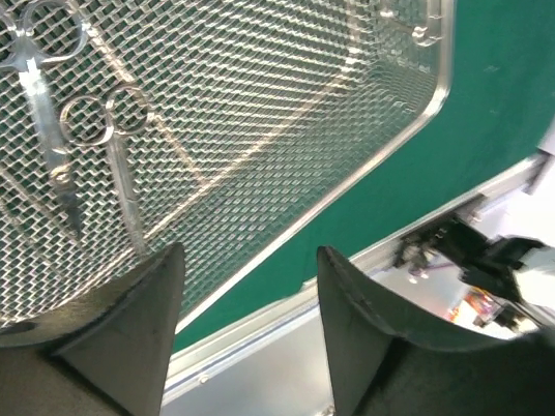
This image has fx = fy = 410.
- Is the spot at pixel 534,300 more distant from the camera than 1 m?
- no
- From this vantage point, how far off is the spot at pixel 317,321?
- I'd say 0.568 m.
- I'd like the distance from the camera to the spot at pixel 546,58.
- Depth: 0.517 m.
- does the camera sit more than 0.38 m from the spot at pixel 303,206
- no
- Quick one: the spot at pixel 292,144 nearer the lens than the spot at pixel 79,365?
- no
